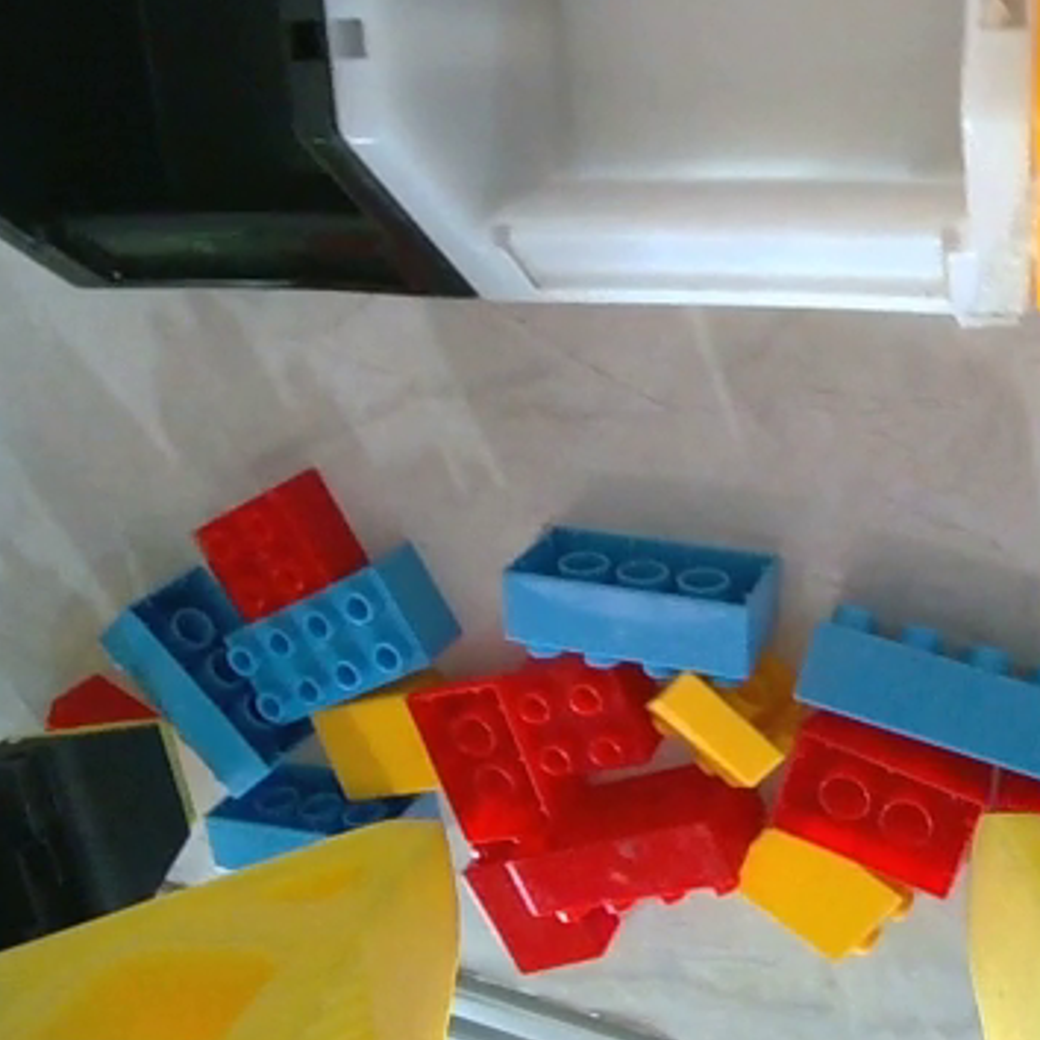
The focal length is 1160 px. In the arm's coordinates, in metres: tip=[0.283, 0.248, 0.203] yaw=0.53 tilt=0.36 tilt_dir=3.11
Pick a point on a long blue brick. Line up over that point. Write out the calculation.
Long blue brick: pixel (638, 594)
Spot straight below the gripper: (947, 383)
Gap right in the picture ≈ -0.067 m
Gap up in the picture ≈ -0.049 m
Picture right, in the arm's axes = (cos(yaw), sin(yaw)) = (cos(0.53), sin(0.53)) = (0.863, 0.506)
Picture up, in the arm's axes = (-sin(yaw), cos(yaw)) = (-0.506, 0.863)
Move = gap right × picture right + gap up × picture up = -0.067 × (0.863, 0.506) + (-0.049) × (-0.506, 0.863) = (-0.033, -0.076) m
Target = tip + move = (0.283, 0.248) + (-0.033, -0.076) = (0.250, 0.172) m
Length of the move = √((-0.033)² + (-0.076)²) = 0.083 m
Lined up before the move (within 0.02 m)? 0.083 ≥ 0.02, so no
